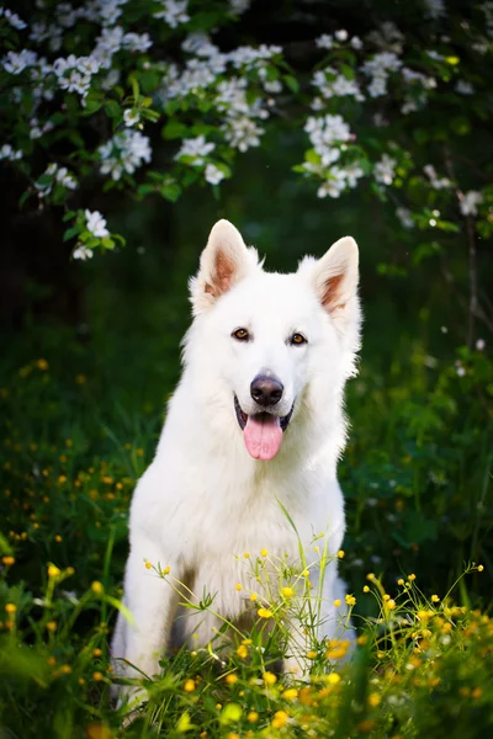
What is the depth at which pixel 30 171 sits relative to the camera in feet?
12.3

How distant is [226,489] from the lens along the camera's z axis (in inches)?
115

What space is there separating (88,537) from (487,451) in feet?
7.36

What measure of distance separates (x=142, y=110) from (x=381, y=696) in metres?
2.50

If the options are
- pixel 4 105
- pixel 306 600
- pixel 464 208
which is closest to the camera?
pixel 306 600

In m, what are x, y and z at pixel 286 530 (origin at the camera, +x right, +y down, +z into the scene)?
(0.15, 0.61, 2.92)

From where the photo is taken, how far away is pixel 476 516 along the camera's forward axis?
3801 millimetres

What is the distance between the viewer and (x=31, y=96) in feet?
11.3

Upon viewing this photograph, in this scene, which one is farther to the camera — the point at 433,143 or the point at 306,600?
the point at 433,143

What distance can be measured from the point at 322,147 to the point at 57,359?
3128mm

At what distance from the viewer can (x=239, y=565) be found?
2.91 m

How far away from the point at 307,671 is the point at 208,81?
2.67m

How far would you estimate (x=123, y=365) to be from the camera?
661cm

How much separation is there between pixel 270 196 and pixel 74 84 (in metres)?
8.51

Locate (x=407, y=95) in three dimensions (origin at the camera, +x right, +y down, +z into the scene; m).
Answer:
(0.85, -1.45, 4.05)

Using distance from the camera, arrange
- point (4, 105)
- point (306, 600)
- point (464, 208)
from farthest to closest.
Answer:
1. point (464, 208)
2. point (4, 105)
3. point (306, 600)

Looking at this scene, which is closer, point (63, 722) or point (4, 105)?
point (63, 722)

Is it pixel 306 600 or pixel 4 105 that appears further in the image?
pixel 4 105

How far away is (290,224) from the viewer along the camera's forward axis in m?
11.9

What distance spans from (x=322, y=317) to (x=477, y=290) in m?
1.76

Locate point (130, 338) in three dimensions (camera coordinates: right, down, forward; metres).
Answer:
(-1.22, -0.33, 8.02)

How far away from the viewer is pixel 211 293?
307 centimetres

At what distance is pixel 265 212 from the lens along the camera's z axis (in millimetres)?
11867
